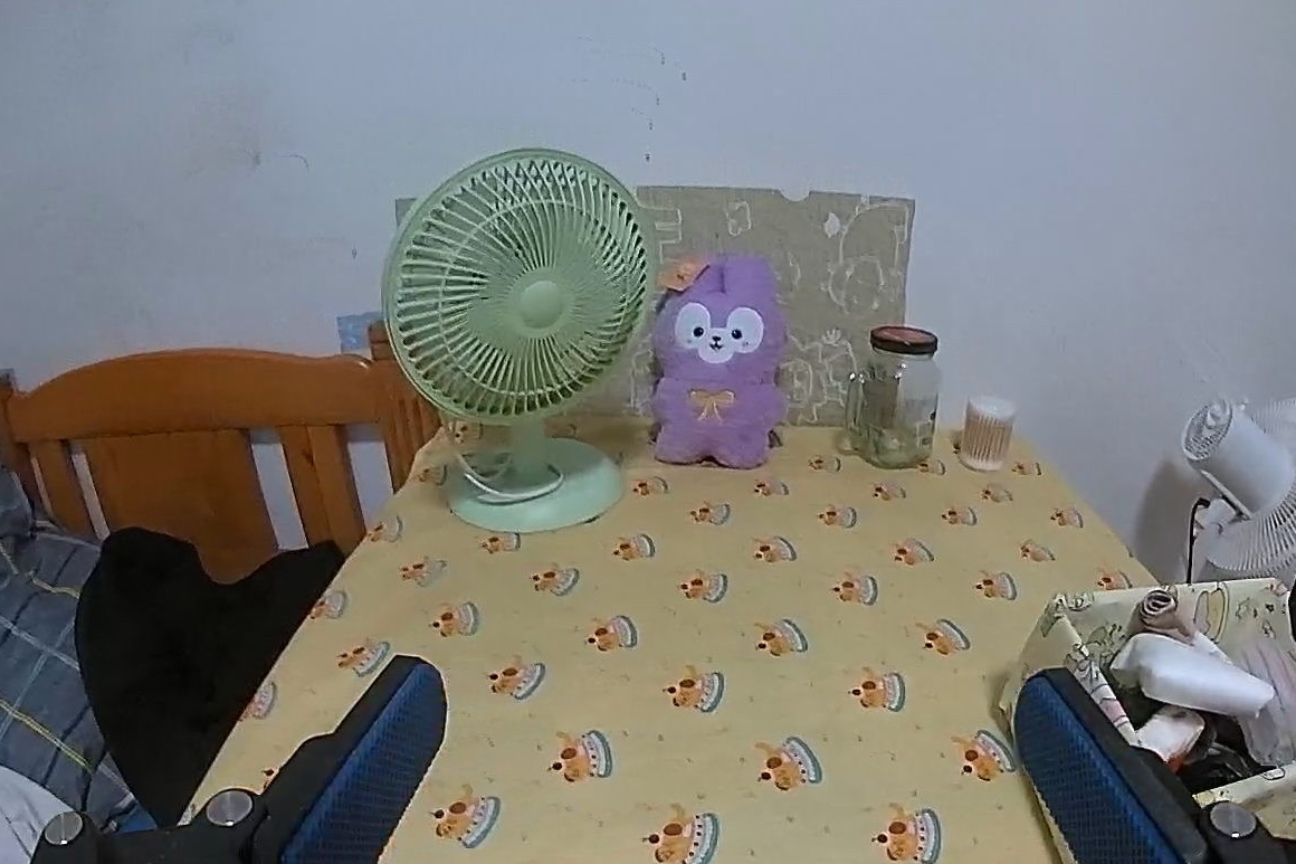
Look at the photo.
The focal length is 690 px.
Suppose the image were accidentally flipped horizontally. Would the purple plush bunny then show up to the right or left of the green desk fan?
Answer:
left
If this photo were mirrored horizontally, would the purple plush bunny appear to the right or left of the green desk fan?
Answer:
left
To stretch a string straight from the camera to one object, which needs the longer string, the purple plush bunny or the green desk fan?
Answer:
the purple plush bunny
